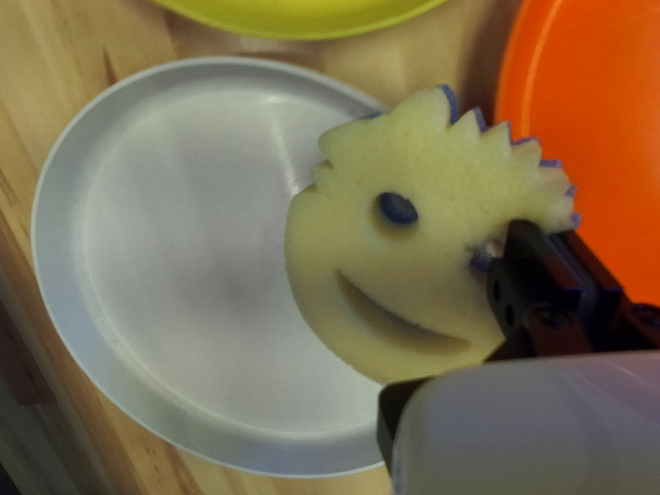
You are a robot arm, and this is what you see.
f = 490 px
Given the spot at (434, 343) and the spot at (290, 352), return the one closer to the camera. Reply in plain English. The spot at (434, 343).
What is the true 3D distance from the spot at (15, 376) to the spot at (541, 461)? Give it in centimeters. Reply in plain English. I'd say 38.6 cm.
Can you tell me whether the spot at (20, 395) or the spot at (252, 91) is closer to the camera? Reply in plain English. The nearer one is the spot at (252, 91).
Not the pixel distance, the real one: how far is the spot at (252, 91) from the spot at (183, 106)? Give it in centimeters. Reply in plain English. ~3.7 cm
